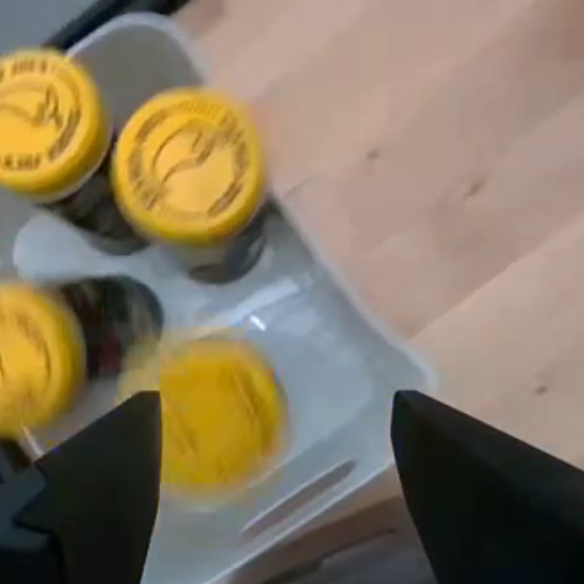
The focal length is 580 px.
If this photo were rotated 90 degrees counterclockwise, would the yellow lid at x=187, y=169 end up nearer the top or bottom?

bottom

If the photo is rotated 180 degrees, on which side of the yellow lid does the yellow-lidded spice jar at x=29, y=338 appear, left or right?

right

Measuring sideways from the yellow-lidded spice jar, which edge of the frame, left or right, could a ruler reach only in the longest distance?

right

